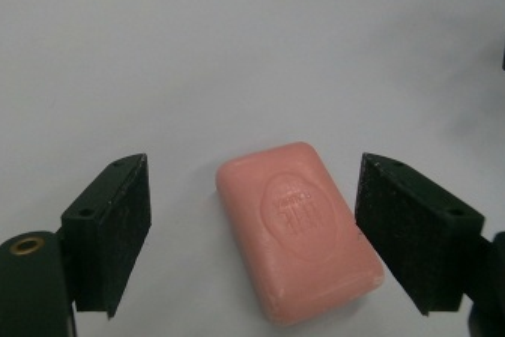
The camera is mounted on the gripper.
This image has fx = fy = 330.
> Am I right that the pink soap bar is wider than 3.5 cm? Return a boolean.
true
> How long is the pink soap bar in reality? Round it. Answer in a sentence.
Tip to tip, the pink soap bar measures about 7 cm.
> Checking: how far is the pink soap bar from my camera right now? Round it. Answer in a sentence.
Looking through the camera, the pink soap bar is about 14 cm away.
